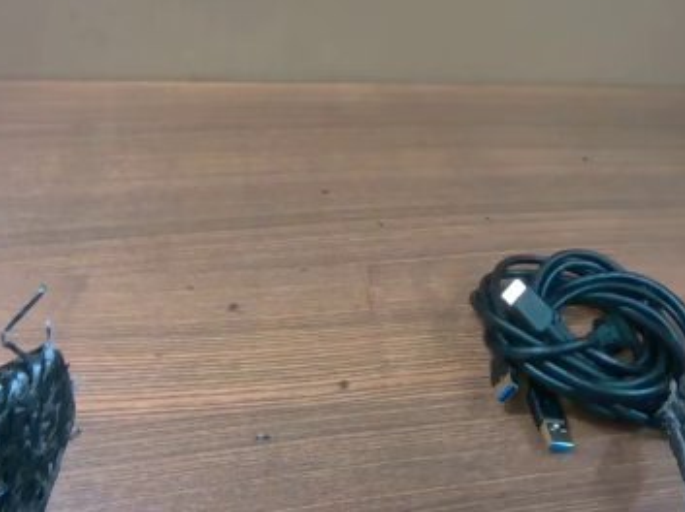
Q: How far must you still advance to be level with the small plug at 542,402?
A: Around 6.0 inches
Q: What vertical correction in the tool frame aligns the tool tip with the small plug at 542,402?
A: 6.5 inches down
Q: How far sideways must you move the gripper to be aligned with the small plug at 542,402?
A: 3.1 inches to the right
